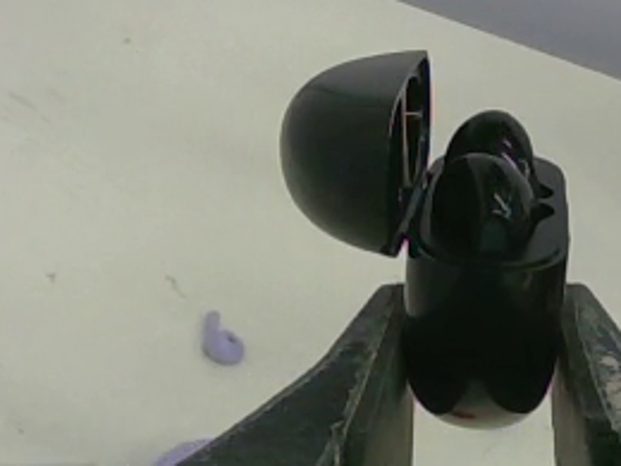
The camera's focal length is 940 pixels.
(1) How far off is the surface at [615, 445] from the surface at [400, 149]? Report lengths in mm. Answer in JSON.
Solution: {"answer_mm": 51}
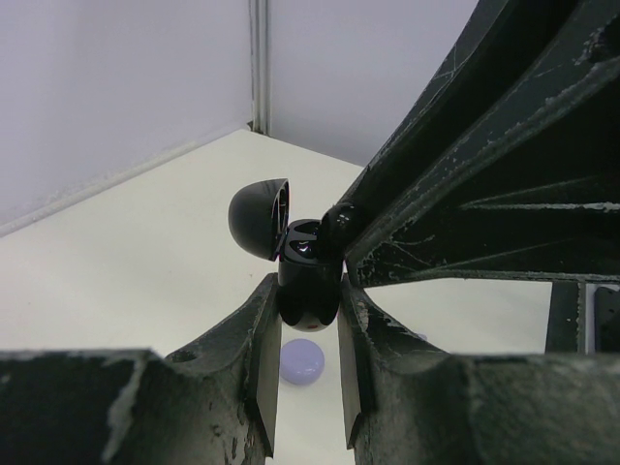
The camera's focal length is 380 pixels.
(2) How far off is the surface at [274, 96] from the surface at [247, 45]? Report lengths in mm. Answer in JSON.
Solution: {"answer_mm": 126}
